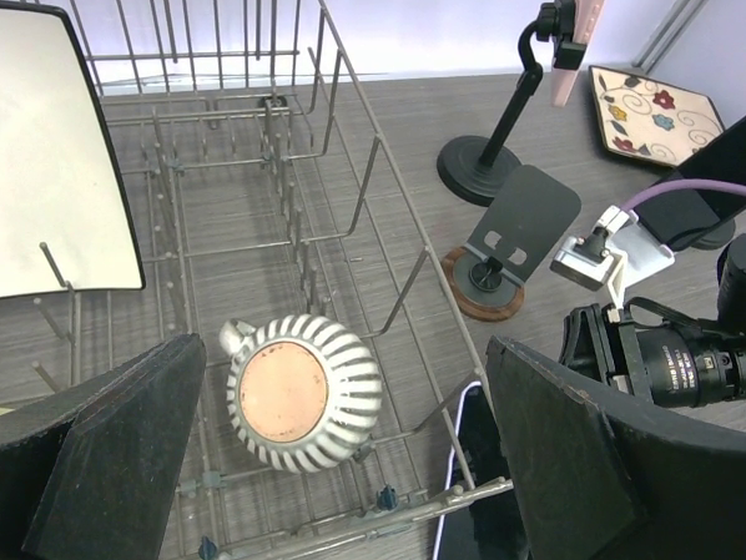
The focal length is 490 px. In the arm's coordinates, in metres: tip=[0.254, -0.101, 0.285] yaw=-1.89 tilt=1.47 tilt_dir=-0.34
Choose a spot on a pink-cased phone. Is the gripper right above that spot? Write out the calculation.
Pink-cased phone: pixel (583, 35)
Spot straight below the gripper: (288, 506)
Offset right in the image ~ 0.212 m
Offset up in the image ~ 0.337 m
Image right, in the arm's axes = (cos(yaw), sin(yaw)) = (cos(-1.89), sin(-1.89)) = (-0.314, -0.949)
Image up, in the arm's axes = (-sin(yaw), cos(yaw)) = (0.949, -0.314)
Move = offset right * image right + offset up * image up = 0.212 * (-0.314, -0.949) + 0.337 * (0.949, -0.314) = (0.253, -0.307) m
New position = tip + move = (0.254, -0.101) + (0.253, -0.307) = (0.507, -0.408) m
Length of the move = sqrt(0.253**2 + (-0.307)**2) = 0.398 m
Lined up (within 0.02 m)? 0.398 >= 0.02, so no
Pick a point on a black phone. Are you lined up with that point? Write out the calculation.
Black phone: pixel (480, 543)
Spot straight below the gripper: (288, 506)
Offset right in the image ~ 0.147 m
Offset up in the image ~ -0.025 m
Image right, in the arm's axes = (cos(yaw), sin(yaw)) = (cos(-1.89), sin(-1.89)) = (-0.314, -0.949)
Image up, in the arm's axes = (-sin(yaw), cos(yaw)) = (0.949, -0.314)
Move = offset right * image right + offset up * image up = 0.147 * (-0.314, -0.949) + (-0.025) * (0.949, -0.314) = (-0.070, -0.132) m
New position = tip + move = (0.254, -0.101) + (-0.070, -0.132) = (0.184, -0.233) m
Length of the move = sqrt((-0.070)**2 + (-0.132)**2) = 0.149 m
Lined up (within 0.02 m)? 0.149 >= 0.02, so no
